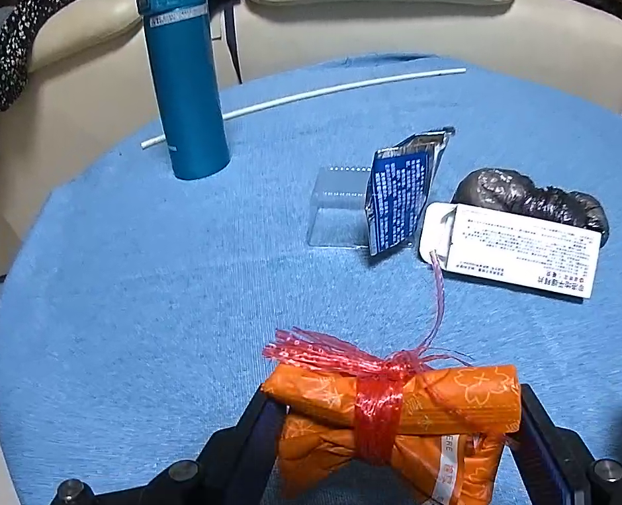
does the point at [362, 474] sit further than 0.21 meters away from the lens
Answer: no
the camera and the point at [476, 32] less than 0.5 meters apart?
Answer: no
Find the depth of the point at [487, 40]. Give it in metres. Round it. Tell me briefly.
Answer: It's about 0.67 meters away.
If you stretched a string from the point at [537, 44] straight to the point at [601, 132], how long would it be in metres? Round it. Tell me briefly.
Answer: About 0.32 meters, straight-line.
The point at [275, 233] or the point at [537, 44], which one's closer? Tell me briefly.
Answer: The point at [275, 233], I think.
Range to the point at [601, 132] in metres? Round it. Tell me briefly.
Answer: Roughly 0.45 meters from the viewpoint.
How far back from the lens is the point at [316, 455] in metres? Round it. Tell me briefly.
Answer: Close to 0.10 meters.
